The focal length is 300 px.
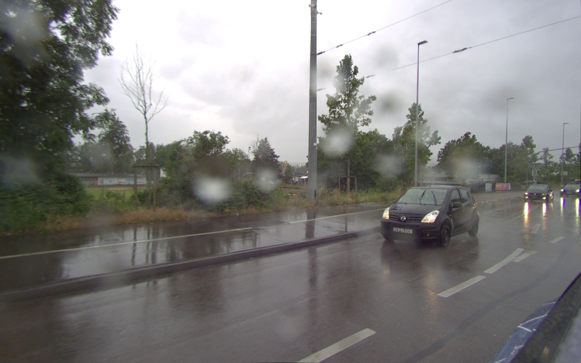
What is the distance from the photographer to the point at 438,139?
26.6 meters

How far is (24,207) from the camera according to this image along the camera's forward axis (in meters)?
7.09

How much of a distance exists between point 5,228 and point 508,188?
48.8m

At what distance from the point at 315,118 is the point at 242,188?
569 centimetres

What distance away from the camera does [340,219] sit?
418 inches

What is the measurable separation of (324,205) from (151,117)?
27.6ft

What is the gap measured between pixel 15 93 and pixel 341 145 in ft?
48.0

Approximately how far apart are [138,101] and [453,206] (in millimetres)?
9479

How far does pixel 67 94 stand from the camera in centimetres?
920

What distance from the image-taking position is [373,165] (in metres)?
63.2

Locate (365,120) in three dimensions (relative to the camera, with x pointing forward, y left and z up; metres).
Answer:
(18.33, -4.81, 3.39)

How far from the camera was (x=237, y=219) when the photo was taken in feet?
36.9

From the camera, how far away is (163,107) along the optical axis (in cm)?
1017

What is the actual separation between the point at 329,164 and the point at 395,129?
2570 cm

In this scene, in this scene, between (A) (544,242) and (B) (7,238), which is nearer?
(B) (7,238)

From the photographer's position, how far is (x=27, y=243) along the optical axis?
7.08 m

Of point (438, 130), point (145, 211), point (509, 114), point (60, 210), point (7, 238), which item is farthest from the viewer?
point (509, 114)

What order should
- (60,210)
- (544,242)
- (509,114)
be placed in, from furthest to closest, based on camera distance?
(509,114), (60,210), (544,242)

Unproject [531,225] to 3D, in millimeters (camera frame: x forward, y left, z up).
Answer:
(10546, -8603, -1594)

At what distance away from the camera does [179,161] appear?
11.0 metres

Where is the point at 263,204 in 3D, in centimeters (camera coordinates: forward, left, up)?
(1250, 95, -108)

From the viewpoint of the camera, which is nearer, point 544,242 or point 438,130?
point 544,242
